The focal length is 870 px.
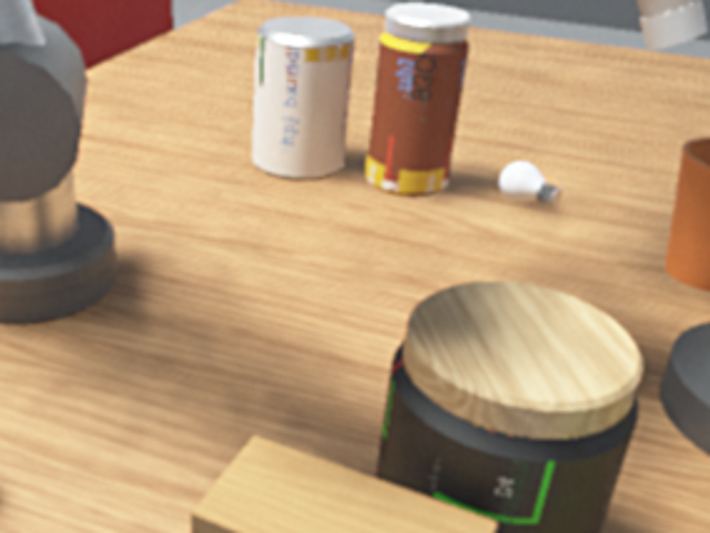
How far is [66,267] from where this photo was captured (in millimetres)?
462

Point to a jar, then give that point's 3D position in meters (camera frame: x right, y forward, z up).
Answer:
[514, 429], at (0.050, 0.282, -0.053)

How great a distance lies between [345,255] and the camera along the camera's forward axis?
0.576 meters

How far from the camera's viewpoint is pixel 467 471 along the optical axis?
0.955ft

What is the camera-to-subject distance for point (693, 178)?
553 mm

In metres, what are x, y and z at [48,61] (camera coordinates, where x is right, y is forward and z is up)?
(-0.153, 0.422, 0.102)

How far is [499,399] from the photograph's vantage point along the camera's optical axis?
0.279 metres

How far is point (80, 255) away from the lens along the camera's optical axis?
0.471 meters

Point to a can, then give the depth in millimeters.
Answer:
[302, 98], 644 millimeters

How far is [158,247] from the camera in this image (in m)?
0.561

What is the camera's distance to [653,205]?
2.282ft
